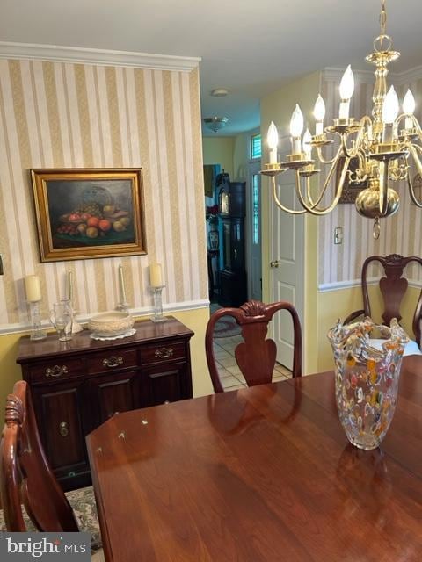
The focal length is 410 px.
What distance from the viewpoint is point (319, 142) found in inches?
57.9

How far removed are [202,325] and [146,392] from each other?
0.74 meters

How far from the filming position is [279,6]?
2006 mm

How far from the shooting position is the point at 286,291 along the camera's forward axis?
3828 millimetres

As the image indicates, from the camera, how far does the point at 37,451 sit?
3.91 ft

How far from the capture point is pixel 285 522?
3.25 feet

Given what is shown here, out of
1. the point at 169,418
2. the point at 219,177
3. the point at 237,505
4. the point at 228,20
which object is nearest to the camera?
the point at 237,505

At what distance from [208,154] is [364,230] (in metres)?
3.38

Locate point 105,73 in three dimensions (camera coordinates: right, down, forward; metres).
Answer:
(-0.67, -1.32, 2.57)

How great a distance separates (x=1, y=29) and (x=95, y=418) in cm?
219

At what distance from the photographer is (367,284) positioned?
3580 mm

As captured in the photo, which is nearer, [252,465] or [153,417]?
[252,465]

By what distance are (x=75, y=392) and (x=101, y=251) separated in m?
0.92

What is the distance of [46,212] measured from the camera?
99.7 inches

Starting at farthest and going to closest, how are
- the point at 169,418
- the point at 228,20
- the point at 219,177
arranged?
1. the point at 219,177
2. the point at 228,20
3. the point at 169,418

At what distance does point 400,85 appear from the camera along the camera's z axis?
3316mm

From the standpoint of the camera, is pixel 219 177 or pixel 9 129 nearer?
pixel 9 129

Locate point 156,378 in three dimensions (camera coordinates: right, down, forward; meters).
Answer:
(-0.34, 0.60, 2.51)

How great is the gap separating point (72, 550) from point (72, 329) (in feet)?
5.74

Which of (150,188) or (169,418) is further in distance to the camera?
(150,188)

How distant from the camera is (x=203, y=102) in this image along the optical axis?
13.2ft

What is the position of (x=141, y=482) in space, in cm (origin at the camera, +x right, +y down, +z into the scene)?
(-20, 58, 116)

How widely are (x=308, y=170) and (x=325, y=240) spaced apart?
173 cm
